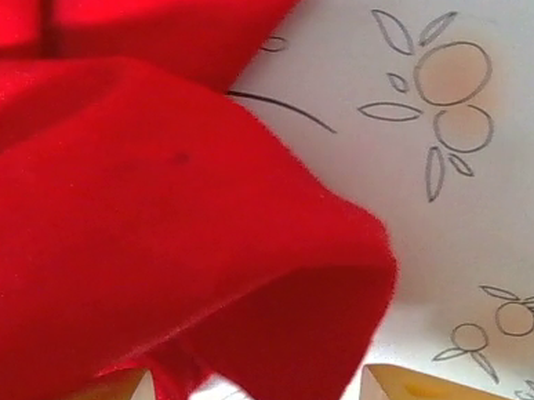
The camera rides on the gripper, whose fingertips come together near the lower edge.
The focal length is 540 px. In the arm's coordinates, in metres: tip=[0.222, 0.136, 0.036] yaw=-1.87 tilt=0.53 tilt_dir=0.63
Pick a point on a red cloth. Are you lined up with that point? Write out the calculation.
Red cloth: pixel (46, 207)
Going straight down, the gripper lands at: (286, 359)
Error right in the image ≈ -0.037 m
Error up in the image ≈ 0.032 m
Image right, in the arm's axes = (cos(yaw), sin(yaw)) = (cos(-1.87), sin(-1.87)) = (-0.295, -0.956)
Image up, in the arm's axes = (-sin(yaw), cos(yaw)) = (0.956, -0.295)
Move = error right · image right + error up · image up = -0.037 · (-0.295, -0.956) + 0.032 · (0.956, -0.295) = (0.042, 0.026) m
New position = tip + move = (0.222, 0.136) + (0.042, 0.026) = (0.264, 0.162) m
Length of the move = √(0.042² + 0.026²) = 0.049 m
Lined up (within 0.02 m)? 0.049 ≥ 0.02, so no
